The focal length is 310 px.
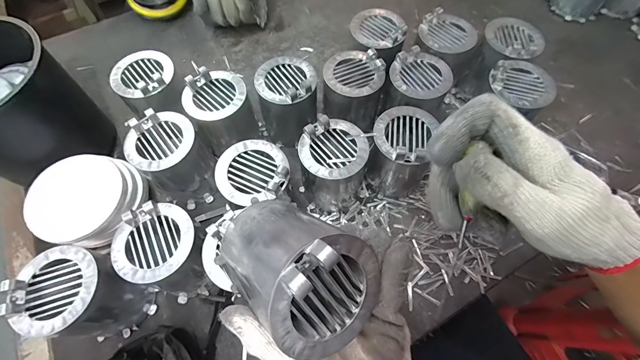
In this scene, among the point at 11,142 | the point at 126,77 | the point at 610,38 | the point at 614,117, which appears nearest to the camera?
the point at 11,142

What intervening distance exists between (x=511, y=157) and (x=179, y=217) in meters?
0.321

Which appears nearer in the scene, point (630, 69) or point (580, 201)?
point (580, 201)

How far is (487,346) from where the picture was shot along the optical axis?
48.0 centimetres

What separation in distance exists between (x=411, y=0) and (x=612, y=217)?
62.8cm

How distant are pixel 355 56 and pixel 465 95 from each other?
0.775 ft

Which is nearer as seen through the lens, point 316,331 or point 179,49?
point 316,331

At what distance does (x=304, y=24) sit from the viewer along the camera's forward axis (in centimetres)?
65.3

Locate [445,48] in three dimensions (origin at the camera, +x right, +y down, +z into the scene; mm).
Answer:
(188, -198, 461)

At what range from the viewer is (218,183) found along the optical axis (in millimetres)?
358

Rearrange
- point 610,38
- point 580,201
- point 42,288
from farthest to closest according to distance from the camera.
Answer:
1. point 610,38
2. point 42,288
3. point 580,201

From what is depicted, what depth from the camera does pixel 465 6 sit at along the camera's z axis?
26.50 inches

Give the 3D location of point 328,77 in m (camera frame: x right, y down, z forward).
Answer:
(0.011, -0.147, 0.440)

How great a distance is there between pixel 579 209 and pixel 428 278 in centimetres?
26.2

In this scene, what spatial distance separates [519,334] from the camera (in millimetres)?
992

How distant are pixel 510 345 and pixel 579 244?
16.05 inches

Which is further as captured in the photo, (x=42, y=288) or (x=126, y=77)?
(x=126, y=77)

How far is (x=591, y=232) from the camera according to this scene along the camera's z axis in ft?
0.633

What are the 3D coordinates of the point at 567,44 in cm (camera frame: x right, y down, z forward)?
(50.5, -27.6, 62.6)

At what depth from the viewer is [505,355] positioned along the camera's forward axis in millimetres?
474

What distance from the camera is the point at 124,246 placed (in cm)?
33.4

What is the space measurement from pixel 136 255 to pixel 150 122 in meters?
0.176

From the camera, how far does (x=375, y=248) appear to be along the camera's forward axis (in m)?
0.221
